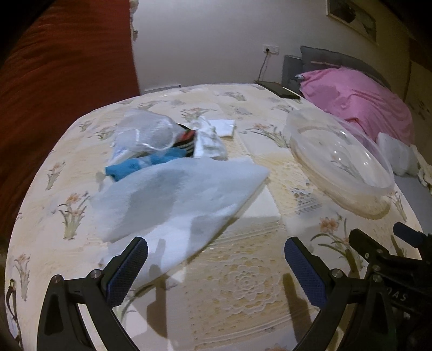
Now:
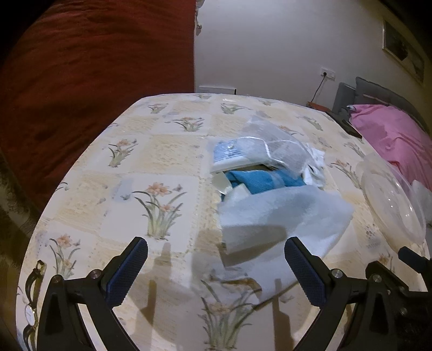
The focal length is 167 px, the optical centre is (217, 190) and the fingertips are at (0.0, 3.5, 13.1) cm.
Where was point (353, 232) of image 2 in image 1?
[269, 198]
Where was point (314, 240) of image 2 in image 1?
[199, 218]
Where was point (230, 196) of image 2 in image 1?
[99, 190]
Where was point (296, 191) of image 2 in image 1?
[157, 169]
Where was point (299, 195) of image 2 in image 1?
[163, 171]
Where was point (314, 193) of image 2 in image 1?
[186, 165]
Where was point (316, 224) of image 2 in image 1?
[195, 198]
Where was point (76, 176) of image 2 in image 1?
[27, 205]
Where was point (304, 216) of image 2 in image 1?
[178, 192]
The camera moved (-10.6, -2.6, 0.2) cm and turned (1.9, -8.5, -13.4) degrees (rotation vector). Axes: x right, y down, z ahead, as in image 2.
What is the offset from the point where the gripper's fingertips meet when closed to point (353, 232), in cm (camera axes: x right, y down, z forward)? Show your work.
In image 1: (269, 198)
Lens distortion: too large to triangulate
Depth by eye ≈ 16.6 cm
Right of the camera ≈ 18.6 cm
Down from the camera ≈ 5.8 cm
Offset = (right, down, depth) - fingertips = (18.6, 5.8, 16.6) - (0.0, 3.5, 13.1) = (18.6, 2.3, 3.5) cm
If I closed now, would that point be between the fingertips? no
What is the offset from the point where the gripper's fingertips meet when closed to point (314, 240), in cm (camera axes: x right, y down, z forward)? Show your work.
In image 1: (199, 218)
Lens distortion: too large to triangulate
Depth by eye ≈ 15.4 cm
Right of the camera ≈ 10.6 cm
Down from the camera ≈ 5.5 cm
Offset = (right, down, depth) - fingertips = (10.6, 5.5, 15.4) - (0.0, 3.5, 13.1) = (10.6, 2.0, 2.3) cm
If I closed now, would that point be between the fingertips? no
